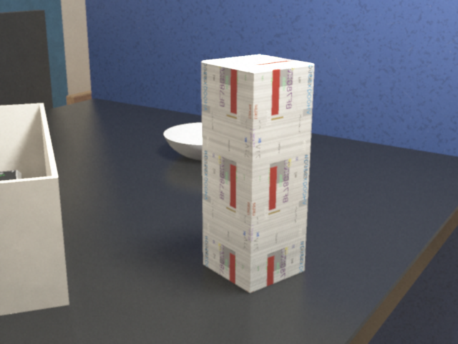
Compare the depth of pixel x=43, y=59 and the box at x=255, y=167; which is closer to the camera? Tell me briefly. Going with the box at x=255, y=167.
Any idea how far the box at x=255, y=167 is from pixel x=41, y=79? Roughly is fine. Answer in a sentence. It's about 1.06 metres.
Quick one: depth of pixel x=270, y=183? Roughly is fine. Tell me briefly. 0.55 metres, roughly.
